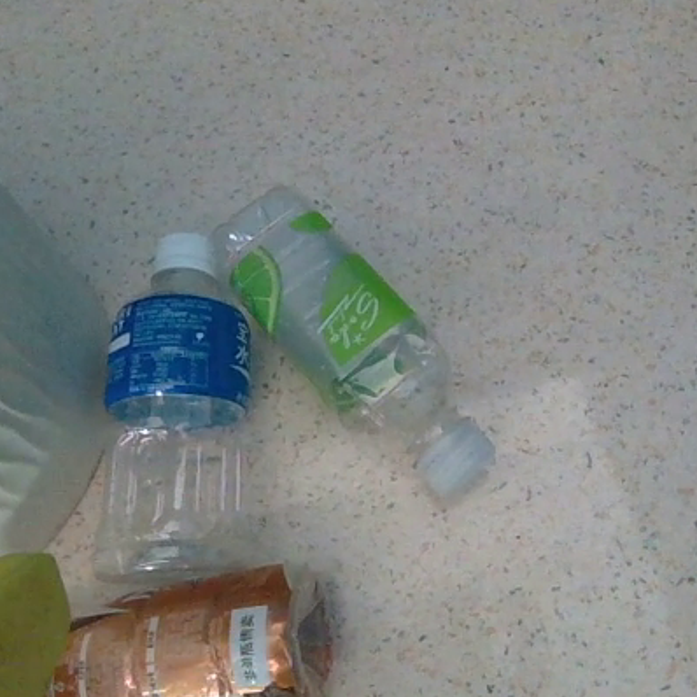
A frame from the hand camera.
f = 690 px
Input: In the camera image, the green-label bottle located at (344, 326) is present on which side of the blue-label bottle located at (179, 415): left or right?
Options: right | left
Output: right
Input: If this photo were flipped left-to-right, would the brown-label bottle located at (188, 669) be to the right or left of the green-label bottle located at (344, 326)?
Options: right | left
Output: right
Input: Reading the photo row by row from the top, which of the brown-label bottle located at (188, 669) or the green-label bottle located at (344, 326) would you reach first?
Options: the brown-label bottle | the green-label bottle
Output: the green-label bottle
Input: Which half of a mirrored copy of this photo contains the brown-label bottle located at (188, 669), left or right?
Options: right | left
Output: right
